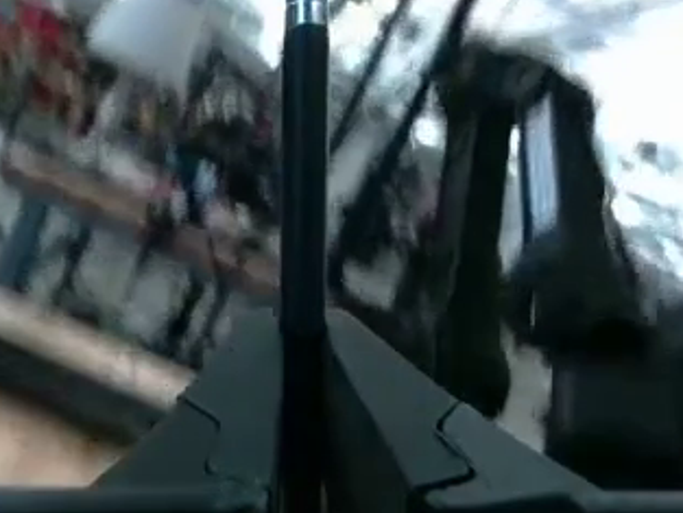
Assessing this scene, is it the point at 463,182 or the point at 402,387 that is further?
the point at 463,182

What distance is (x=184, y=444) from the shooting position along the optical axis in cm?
6.4

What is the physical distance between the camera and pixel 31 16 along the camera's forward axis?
4142 mm

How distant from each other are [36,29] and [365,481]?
4742mm

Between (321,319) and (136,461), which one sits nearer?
(136,461)

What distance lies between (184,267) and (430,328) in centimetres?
104.1

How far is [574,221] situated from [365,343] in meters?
0.379

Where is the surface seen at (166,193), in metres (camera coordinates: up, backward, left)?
(0.143, -1.559, 0.396)

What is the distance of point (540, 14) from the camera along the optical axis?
3.709 m

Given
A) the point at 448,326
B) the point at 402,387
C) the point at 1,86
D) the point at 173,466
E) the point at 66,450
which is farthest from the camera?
the point at 1,86

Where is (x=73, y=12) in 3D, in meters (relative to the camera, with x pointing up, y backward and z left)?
(1.538, -4.195, 1.685)

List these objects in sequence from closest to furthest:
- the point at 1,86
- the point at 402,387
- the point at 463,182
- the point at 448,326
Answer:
the point at 402,387 < the point at 448,326 < the point at 463,182 < the point at 1,86

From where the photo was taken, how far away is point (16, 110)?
4.214 m

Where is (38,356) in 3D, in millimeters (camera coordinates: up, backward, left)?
(-74, -492, 221)

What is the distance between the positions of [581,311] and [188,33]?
1.418m

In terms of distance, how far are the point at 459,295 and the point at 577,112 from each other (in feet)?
0.496

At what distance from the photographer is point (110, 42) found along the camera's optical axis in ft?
5.103

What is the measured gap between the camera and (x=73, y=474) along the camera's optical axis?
0.410m

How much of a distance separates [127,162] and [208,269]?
45.3cm

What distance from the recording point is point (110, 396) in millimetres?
495

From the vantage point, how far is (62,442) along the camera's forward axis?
0.437m

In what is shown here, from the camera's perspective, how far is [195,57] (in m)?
1.643

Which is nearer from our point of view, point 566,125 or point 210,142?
point 566,125
